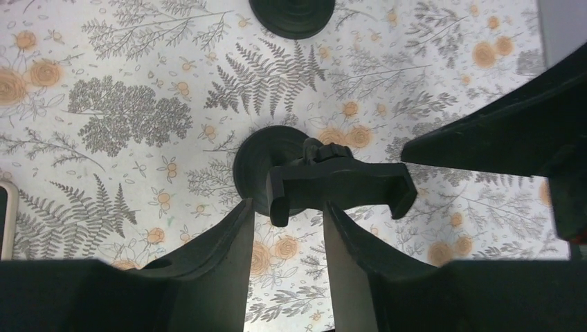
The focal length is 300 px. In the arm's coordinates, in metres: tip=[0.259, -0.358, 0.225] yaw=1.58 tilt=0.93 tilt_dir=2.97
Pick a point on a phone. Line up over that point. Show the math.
Phone: pixel (9, 191)
Spot straight below the gripper: (290, 206)
Offset right in the picture ≈ -0.246 m
Offset up in the picture ≈ 0.001 m
Picture right, in the arm's axes = (cos(yaw), sin(yaw)) = (cos(1.58), sin(1.58)) = (-0.009, 1.000)
Picture up, in the arm's axes = (-sin(yaw), cos(yaw)) = (-1.000, -0.009)
Move = offset right · picture right + offset up · picture up = -0.246 · (-0.009, 1.000) + 0.001 · (-1.000, -0.009) = (0.001, -0.246) m
New position = tip + move = (0.259, -0.358) + (0.001, -0.246) = (0.260, -0.604) m
Distance to move = √(0.001² + (-0.246)²) = 0.246 m
Lined up to begin with (within 0.02 m)? 0.246 ≥ 0.02, so no
